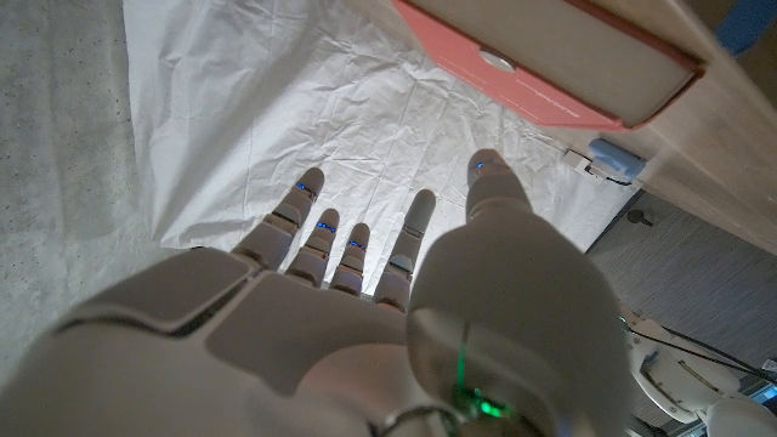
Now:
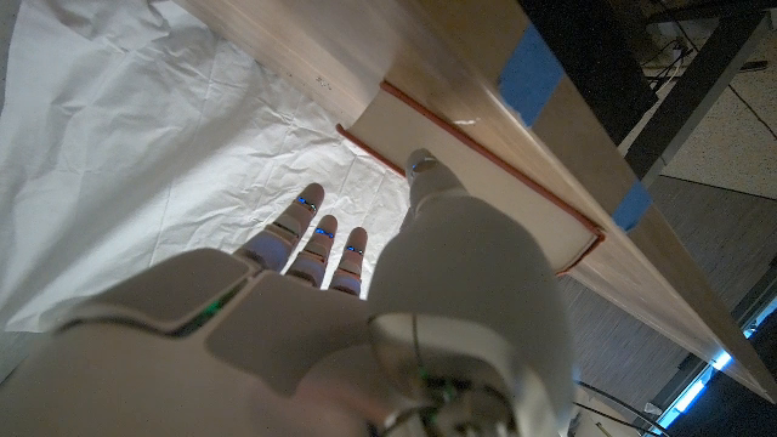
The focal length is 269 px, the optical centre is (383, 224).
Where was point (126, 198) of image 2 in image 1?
[221, 139]
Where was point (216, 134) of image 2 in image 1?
[284, 71]
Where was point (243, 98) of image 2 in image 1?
[304, 30]
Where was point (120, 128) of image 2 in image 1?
[209, 75]
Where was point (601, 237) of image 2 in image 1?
[699, 73]
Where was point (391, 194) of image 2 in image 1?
[454, 121]
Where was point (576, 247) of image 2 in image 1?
[663, 90]
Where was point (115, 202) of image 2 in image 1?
[214, 143]
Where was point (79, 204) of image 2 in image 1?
[190, 147]
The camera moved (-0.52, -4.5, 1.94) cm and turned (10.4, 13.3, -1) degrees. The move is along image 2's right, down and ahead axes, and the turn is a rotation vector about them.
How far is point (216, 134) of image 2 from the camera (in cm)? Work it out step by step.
Match in image 1: (284, 71)
Lens distortion: small, but non-square pixels can throw off triangulation
Estimated depth ≈ 69.2 cm
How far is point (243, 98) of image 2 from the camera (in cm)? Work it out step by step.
Match in image 1: (304, 30)
Lens distortion: small, but non-square pixels can throw off triangulation
Estimated depth ≈ 68.6 cm
